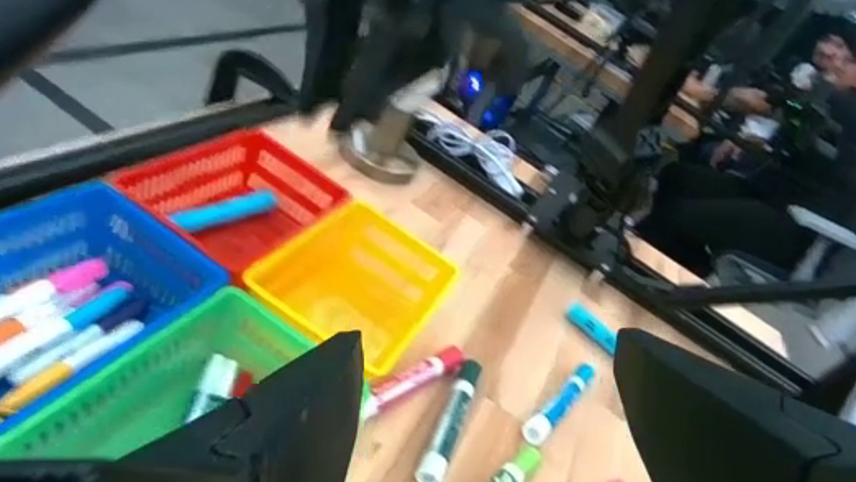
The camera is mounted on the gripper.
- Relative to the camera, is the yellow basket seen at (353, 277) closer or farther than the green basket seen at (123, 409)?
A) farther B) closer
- A
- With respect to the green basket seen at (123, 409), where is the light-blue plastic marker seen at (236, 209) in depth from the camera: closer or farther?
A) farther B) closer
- A
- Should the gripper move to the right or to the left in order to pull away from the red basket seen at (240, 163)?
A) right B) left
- A
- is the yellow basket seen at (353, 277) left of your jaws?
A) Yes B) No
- A
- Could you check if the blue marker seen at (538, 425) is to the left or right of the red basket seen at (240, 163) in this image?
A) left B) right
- B
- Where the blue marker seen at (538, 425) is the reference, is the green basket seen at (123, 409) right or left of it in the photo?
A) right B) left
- B
